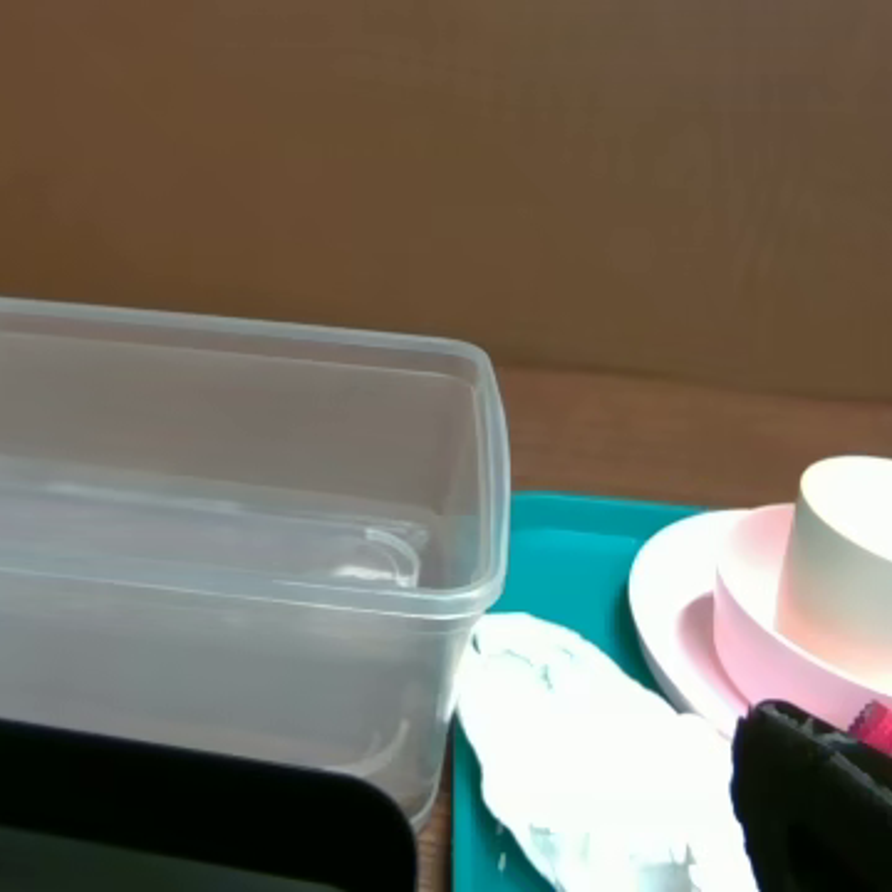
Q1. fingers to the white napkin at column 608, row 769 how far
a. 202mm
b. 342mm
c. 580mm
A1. a.

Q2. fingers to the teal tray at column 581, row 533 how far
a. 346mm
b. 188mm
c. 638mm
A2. a.

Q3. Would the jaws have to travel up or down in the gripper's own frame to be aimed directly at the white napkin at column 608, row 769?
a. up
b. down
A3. b.

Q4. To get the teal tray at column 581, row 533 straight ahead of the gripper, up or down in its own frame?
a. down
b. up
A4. a.

